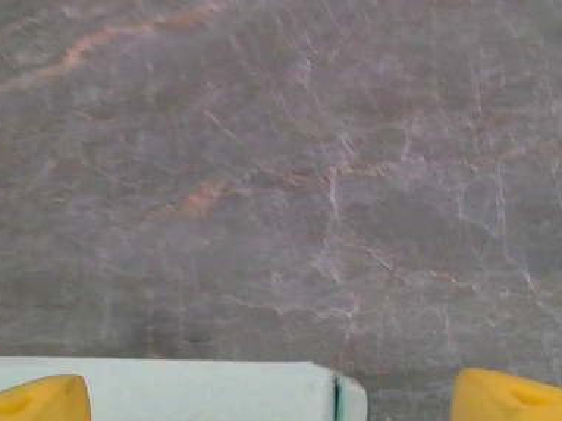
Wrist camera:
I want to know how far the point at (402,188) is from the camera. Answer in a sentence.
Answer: It's 24.9cm away.
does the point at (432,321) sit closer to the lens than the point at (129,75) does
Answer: yes
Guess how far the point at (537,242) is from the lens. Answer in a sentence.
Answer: It's roughly 23.4cm from the lens.
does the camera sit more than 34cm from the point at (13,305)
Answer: no
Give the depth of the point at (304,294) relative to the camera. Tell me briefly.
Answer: Looks like 24.4cm.
